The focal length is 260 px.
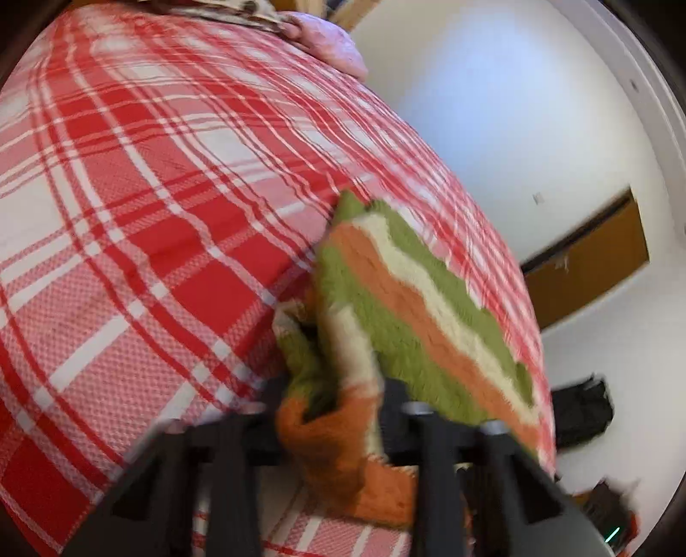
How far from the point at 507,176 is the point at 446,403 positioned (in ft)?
7.506

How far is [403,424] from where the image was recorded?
76mm

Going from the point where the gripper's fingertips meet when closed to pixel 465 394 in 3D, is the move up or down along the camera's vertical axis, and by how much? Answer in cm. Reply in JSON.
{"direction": "down", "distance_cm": 4.8}

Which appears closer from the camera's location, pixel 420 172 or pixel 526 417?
pixel 526 417

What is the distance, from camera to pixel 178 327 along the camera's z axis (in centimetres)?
9.2

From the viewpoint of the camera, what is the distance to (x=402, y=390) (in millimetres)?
91

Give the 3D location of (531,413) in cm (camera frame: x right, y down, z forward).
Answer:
(28.9, 17.8, 27.4)

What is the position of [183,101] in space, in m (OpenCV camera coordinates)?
(-0.136, -0.171, 0.159)

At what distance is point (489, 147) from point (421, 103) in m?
0.654

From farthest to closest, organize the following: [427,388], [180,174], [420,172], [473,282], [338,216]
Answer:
[420,172], [473,282], [338,216], [427,388], [180,174]

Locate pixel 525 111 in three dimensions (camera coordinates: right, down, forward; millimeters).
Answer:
(1520, -1446, 1293)

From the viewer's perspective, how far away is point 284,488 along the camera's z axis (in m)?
0.088

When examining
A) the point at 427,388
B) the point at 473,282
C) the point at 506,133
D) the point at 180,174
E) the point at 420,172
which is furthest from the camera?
the point at 506,133

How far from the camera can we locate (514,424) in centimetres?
22.5

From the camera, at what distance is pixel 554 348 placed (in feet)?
6.435

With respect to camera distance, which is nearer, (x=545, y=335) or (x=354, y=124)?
(x=354, y=124)

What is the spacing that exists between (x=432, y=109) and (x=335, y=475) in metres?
2.325

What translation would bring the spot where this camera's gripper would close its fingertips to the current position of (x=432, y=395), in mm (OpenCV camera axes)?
(65, 34, 26)

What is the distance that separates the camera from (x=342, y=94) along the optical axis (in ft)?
1.777

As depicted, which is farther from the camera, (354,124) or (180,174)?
(354,124)

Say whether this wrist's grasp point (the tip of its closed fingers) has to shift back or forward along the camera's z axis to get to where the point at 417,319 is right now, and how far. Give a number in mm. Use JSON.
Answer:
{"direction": "forward", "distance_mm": 45}

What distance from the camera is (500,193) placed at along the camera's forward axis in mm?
1789

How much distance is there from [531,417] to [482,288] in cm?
23.7

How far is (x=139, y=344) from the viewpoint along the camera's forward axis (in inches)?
3.05

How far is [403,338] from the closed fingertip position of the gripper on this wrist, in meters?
0.046

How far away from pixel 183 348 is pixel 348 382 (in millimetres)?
65

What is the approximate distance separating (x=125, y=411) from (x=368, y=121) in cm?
66.4
